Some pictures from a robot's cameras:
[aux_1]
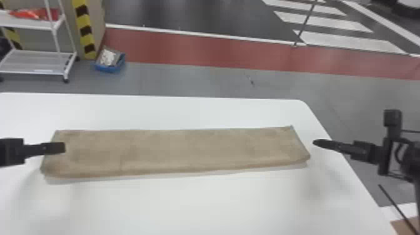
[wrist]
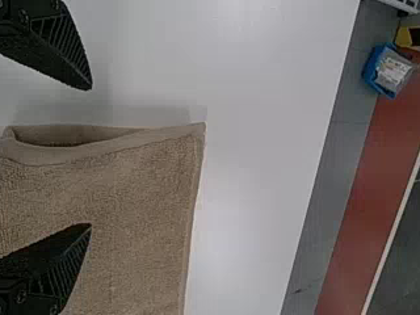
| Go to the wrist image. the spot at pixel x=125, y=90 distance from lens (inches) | 9 |
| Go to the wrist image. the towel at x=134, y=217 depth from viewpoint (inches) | 10 |
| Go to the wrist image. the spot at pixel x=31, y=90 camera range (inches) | 7 |
